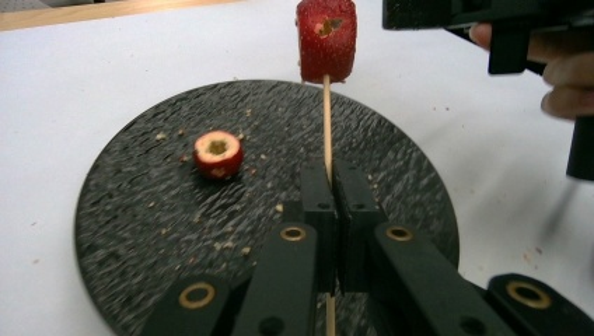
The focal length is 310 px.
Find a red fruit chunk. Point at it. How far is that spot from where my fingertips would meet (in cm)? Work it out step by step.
Where the fingertips would meet: at (323, 188), depth ≈ 11.4 cm
Red fruit chunk: at (327, 17), depth ≈ 8.7 cm
Forward = object depth − fingertip depth = 8.7 − 11.4 = -2.7 cm
Right of the fingertips ≈ -0.1 cm
Down from the fingertips ≈ -5.1 cm
Total distance = √(forward² + right² + down²) = √((-2.7)² + (-0.1)² + (-5.1)²) = 5.8 cm
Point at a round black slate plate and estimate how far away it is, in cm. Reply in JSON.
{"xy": [167, 224], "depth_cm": 15.9}
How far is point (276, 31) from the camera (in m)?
0.36
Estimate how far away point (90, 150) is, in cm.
20.1
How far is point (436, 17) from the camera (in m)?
0.17
